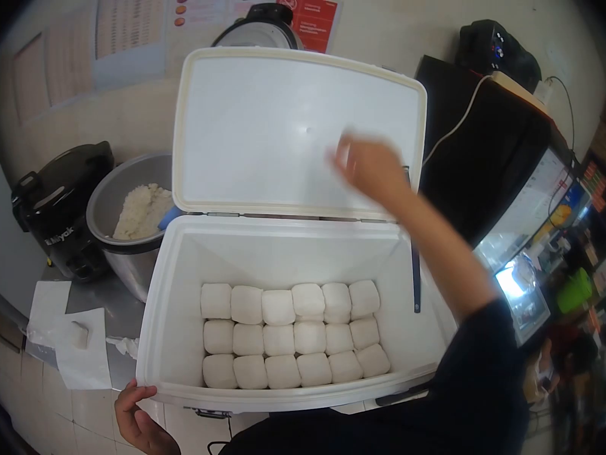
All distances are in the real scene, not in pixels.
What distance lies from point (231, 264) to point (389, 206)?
33.3 cm

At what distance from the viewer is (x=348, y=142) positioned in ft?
0.959

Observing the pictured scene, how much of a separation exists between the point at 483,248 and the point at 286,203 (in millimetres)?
978

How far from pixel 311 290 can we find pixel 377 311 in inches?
7.06

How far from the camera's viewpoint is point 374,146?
26.5cm

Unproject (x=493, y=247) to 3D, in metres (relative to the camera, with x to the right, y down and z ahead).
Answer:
(0.875, 0.086, 0.806)

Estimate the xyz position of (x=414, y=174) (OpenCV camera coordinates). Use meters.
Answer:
(0.234, -0.113, 0.446)

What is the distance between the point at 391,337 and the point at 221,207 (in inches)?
17.75

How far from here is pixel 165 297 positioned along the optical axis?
29.4 cm

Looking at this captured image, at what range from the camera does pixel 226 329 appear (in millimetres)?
471

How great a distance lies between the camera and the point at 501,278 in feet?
6.192

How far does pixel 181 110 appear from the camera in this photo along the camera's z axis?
0.339 m

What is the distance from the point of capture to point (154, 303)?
27.2cm

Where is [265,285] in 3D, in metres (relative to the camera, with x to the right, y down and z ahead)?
(-0.084, 0.129, 0.508)

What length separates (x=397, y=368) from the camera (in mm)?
416

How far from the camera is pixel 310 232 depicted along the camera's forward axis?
1.486ft

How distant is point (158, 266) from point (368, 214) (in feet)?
1.276
